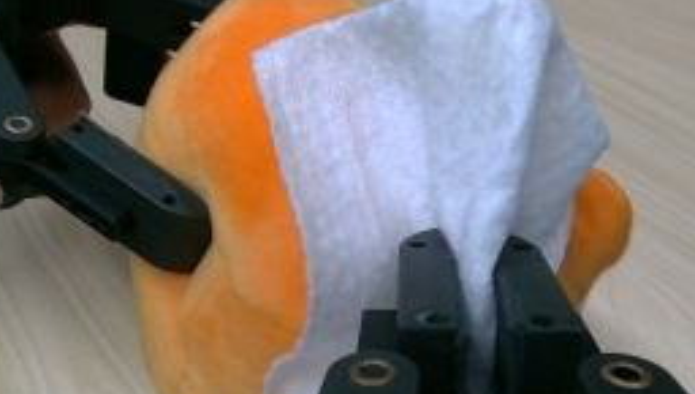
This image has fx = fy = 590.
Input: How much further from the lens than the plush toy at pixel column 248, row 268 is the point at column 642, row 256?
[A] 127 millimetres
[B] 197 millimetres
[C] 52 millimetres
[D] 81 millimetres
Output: [A] 127 millimetres
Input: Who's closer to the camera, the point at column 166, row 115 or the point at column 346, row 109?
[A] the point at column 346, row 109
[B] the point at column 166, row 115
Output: [A] the point at column 346, row 109
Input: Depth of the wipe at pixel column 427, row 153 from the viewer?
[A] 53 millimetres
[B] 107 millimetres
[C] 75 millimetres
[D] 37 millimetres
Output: [B] 107 millimetres
